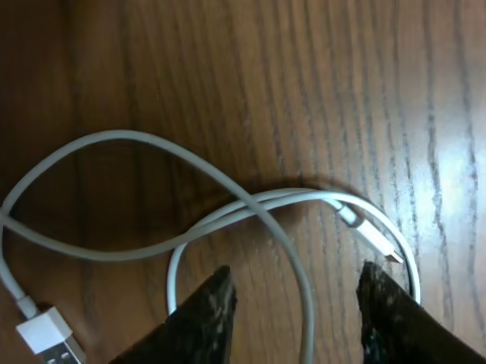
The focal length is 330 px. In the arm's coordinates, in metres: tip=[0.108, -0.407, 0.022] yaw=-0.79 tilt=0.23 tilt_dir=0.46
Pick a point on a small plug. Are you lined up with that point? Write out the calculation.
Small plug: pixel (377, 241)
Where the gripper would land: (285, 253)
Gap right in the picture ~ 0.036 m
Gap up in the picture ~ 0.004 m
Picture right, in the arm's axes = (cos(yaw), sin(yaw)) = (cos(-0.79), sin(-0.79)) = (0.704, -0.710)
Picture up, in the arm's axes = (-sin(yaw), cos(yaw)) = (0.710, 0.704)
Move = gap right * picture right + gap up * picture up = 0.036 * (0.704, -0.710) + 0.004 * (0.710, 0.704) = (0.028, -0.023) m
Goal = tip + move = (0.108, -0.407) + (0.028, -0.023) = (0.136, -0.430) m
Length of the move = sqrt(0.028**2 + (-0.023)**2) = 0.036 m
Lined up (within 0.02 m)? 0.036 >= 0.02, so no
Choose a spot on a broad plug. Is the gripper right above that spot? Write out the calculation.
Broad plug: pixel (48, 334)
Where the gripper would land: (285, 253)
Gap right in the picture ~ -0.092 m
Gap up in the picture ~ -0.032 m
Picture right, in the arm's axes = (cos(yaw), sin(yaw)) = (cos(-0.79), sin(-0.79)) = (0.704, -0.710)
Picture up, in the arm's axes = (-sin(yaw), cos(yaw)) = (0.710, 0.704)
Move = gap right * picture right + gap up * picture up = -0.092 * (0.704, -0.710) + (-0.032) * (0.710, 0.704) = (-0.087, 0.043) m
Goal = tip + move = (0.108, -0.407) + (-0.087, 0.043) = (0.021, -0.364) m
Length of the move = sqrt((-0.087)**2 + 0.043**2) = 0.097 m
Lined up (within 0.02 m)? 0.097 >= 0.02, so no
